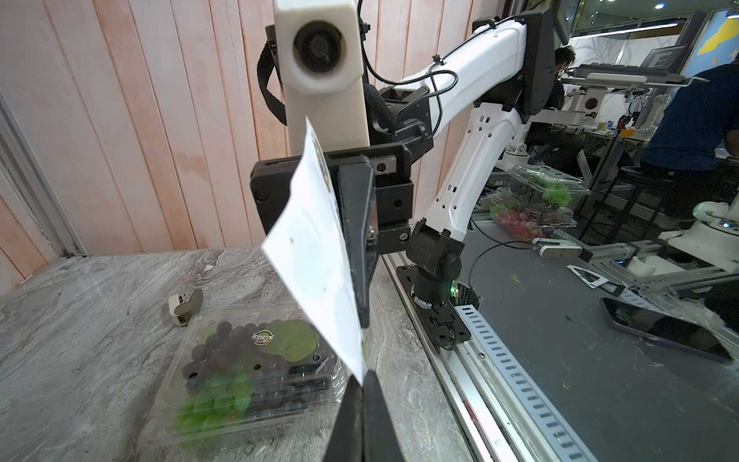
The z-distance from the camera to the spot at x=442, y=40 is 0.60 m.
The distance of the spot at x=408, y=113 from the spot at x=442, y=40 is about 0.47 m.
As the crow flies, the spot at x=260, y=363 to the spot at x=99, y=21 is 0.63 m.
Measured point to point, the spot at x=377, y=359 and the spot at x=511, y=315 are 0.27 m apart.
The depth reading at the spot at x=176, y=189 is 0.61 m.
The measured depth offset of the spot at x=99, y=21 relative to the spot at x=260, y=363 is 0.16 m.
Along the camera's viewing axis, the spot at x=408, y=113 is 0.26 m out.
